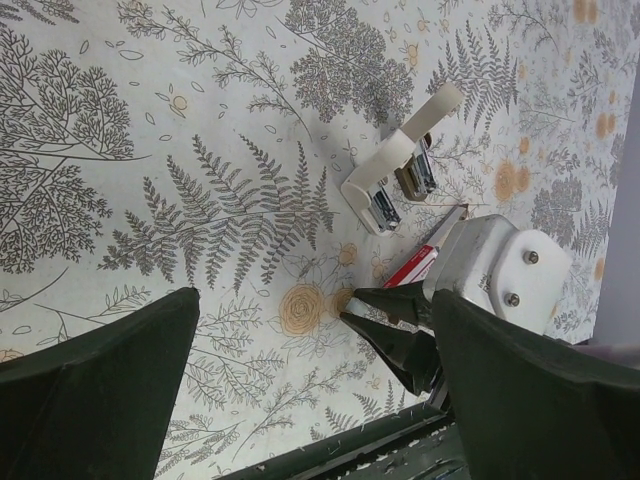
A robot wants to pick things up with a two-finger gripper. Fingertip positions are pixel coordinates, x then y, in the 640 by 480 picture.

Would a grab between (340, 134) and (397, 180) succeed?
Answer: Yes

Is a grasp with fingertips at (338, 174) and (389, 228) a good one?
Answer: No

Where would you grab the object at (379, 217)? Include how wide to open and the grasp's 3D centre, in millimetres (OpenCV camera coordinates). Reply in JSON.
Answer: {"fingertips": [[356, 128], [399, 201]], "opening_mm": 61, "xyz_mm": [37, -51, 254]}

